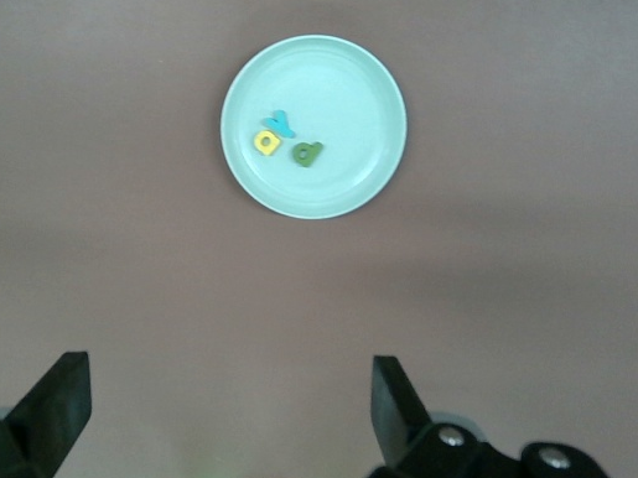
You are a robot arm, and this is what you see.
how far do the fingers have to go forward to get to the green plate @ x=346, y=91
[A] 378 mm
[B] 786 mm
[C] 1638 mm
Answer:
[A] 378 mm
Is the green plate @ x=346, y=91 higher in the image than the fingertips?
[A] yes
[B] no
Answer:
[A] yes
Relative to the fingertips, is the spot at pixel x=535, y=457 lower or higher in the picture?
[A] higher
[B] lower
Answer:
[B] lower
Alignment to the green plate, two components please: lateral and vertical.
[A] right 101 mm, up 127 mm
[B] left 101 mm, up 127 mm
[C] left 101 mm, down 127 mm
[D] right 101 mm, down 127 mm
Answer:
[A] right 101 mm, up 127 mm
